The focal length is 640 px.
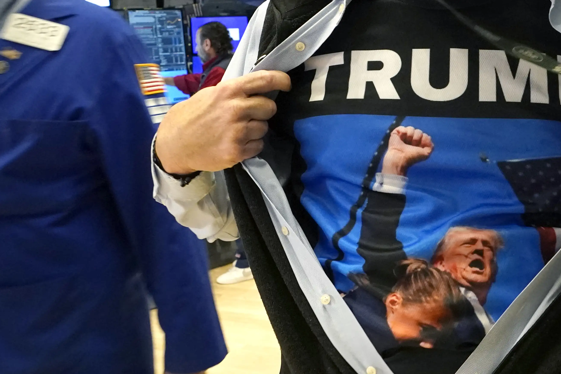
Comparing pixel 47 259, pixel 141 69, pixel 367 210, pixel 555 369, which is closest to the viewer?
pixel 555 369

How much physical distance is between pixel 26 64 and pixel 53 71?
0.05m

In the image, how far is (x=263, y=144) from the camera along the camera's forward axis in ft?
3.46

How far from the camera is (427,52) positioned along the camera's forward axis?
99 cm

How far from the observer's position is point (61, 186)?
1.40m

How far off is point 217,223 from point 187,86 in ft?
11.8

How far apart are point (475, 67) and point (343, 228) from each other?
13.4 inches

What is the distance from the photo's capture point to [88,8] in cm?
150

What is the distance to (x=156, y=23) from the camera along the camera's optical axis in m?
6.09

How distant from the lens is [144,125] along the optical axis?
1.47 meters

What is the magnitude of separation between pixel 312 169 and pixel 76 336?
0.65m

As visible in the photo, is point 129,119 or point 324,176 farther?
point 129,119

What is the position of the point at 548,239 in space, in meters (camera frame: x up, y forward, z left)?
(-0.08, 0.95, -0.41)

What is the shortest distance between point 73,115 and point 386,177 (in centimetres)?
71

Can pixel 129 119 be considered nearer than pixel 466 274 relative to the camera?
No

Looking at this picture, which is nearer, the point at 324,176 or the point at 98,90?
the point at 324,176

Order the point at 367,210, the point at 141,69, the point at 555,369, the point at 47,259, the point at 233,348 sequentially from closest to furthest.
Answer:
the point at 555,369 < the point at 367,210 < the point at 47,259 < the point at 141,69 < the point at 233,348

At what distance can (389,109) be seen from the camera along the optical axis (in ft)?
3.27

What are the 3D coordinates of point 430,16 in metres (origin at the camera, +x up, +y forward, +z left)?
(0.28, 1.00, -0.25)

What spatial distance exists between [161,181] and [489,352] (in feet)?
2.02

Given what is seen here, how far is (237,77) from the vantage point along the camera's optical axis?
1.02 metres

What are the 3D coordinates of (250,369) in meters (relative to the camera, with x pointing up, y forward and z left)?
(-0.90, 3.40, 0.12)

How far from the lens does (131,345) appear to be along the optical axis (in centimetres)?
151
